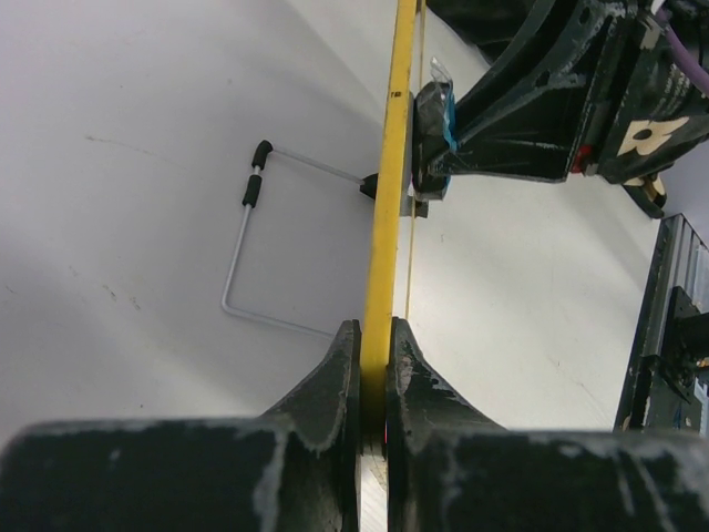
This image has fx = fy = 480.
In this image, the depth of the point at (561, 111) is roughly 25.1cm.
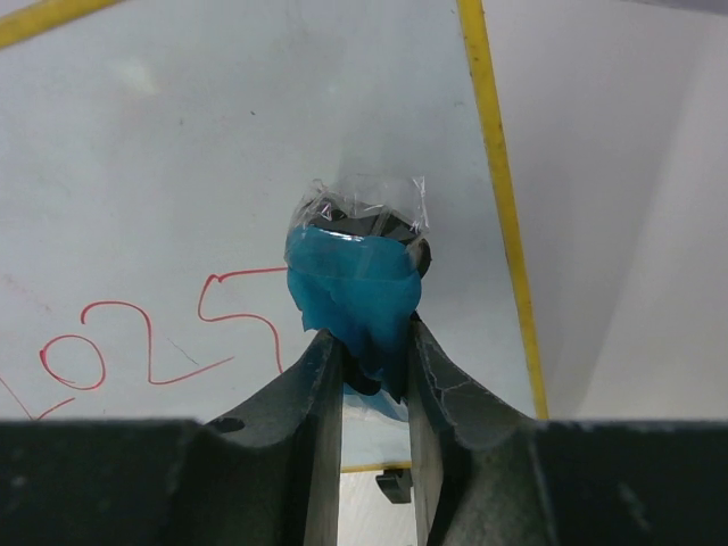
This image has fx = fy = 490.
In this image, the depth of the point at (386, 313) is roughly 12.2cm.
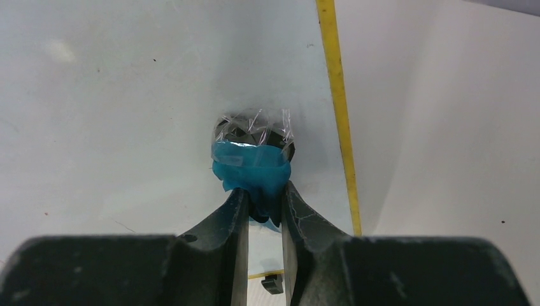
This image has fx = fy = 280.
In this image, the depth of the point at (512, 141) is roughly 27.0cm.
